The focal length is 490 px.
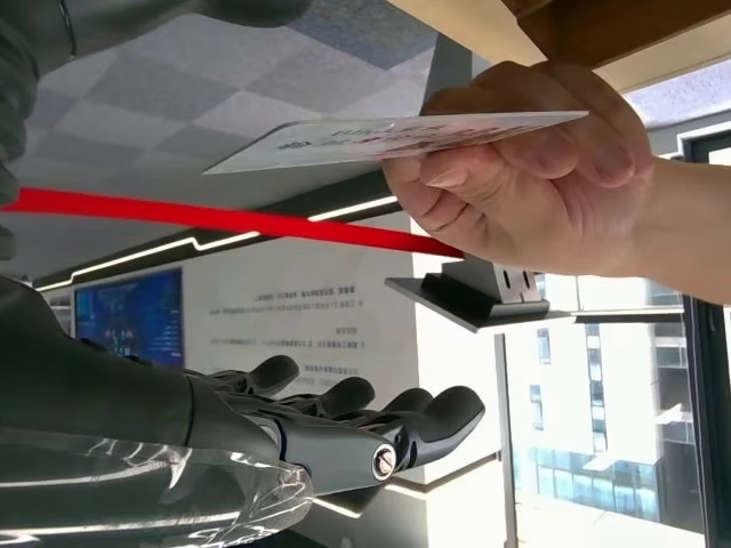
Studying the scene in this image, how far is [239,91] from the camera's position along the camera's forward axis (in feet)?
7.044

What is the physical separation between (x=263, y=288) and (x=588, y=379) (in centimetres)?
272.0

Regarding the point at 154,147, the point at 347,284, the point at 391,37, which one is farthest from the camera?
the point at 347,284

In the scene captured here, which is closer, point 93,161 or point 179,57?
point 179,57

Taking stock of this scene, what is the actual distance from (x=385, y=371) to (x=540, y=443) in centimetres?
139.3

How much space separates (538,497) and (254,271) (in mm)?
2992

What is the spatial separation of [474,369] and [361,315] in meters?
0.949

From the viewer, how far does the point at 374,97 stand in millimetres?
2311

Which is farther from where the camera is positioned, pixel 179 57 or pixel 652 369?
pixel 652 369

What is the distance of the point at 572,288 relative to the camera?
3.683 metres

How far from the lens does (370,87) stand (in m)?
2.200

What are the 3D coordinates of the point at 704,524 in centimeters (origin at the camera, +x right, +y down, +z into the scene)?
(199.9, 148.4, 293.3)

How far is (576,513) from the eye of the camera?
353.3 cm

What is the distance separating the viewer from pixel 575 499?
3.541m

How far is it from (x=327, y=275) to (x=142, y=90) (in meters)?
2.029

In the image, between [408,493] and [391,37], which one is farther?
[408,493]

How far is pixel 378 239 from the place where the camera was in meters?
1.092

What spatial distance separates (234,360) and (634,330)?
3347mm

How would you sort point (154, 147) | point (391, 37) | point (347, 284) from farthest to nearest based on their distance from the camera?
point (347, 284)
point (154, 147)
point (391, 37)

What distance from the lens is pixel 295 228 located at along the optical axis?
37.02 inches

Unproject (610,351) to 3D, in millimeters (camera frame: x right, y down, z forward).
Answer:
(1705, 540, 3471)

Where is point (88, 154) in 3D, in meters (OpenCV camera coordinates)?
(-1.615, -0.695, 2.799)

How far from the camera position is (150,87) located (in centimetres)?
204.2
